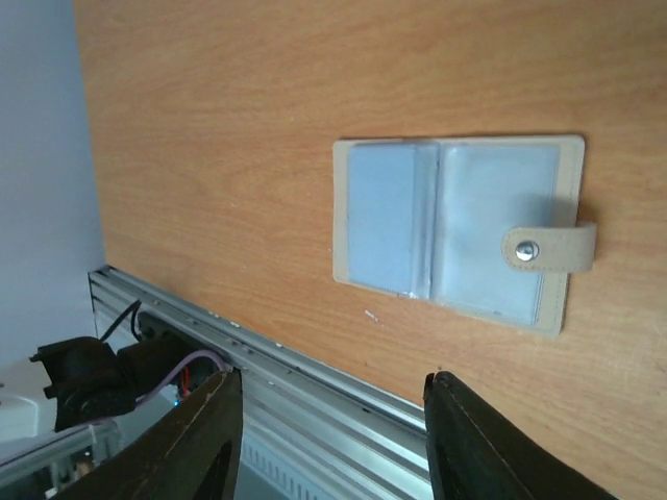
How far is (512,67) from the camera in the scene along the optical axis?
0.209 metres

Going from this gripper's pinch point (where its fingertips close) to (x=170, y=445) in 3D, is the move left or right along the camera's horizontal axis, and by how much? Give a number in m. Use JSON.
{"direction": "left", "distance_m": 0.024}

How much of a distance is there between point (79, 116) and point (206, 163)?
1.315 ft

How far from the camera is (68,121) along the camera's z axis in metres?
0.653

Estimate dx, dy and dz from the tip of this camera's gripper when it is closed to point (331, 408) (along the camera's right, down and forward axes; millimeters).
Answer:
(1, 105, 254)

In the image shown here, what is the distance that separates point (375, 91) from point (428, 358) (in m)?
0.181

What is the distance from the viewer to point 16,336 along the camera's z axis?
661 mm

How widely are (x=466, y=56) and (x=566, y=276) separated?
0.423ft

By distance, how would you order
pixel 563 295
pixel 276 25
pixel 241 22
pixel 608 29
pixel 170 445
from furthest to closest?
1. pixel 241 22
2. pixel 276 25
3. pixel 563 295
4. pixel 608 29
5. pixel 170 445

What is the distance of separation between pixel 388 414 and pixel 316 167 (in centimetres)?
19.9

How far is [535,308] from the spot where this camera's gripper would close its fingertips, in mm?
164

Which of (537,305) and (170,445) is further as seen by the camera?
(537,305)

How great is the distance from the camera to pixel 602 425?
210 mm

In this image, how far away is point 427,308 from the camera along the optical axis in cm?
26.9

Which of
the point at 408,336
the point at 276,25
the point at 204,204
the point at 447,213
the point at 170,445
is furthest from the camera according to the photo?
the point at 204,204

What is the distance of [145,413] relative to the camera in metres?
0.662

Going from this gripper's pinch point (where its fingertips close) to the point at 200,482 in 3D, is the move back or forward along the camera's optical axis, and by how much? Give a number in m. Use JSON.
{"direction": "back", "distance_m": 0.021}

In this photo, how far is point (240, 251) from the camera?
402 mm

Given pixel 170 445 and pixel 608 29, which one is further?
pixel 608 29

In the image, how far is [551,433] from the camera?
0.749 ft

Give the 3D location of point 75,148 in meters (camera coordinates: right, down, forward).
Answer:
(-0.419, -0.162, 0.667)

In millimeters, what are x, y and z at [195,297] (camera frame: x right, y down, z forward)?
(-159, 59, 481)

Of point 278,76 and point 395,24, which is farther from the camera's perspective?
point 278,76

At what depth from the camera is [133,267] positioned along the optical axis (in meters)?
0.589

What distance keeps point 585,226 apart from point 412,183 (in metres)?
0.098

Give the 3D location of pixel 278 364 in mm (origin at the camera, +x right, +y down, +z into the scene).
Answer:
(-51, 115, 404)

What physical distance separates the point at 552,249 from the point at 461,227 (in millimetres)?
59
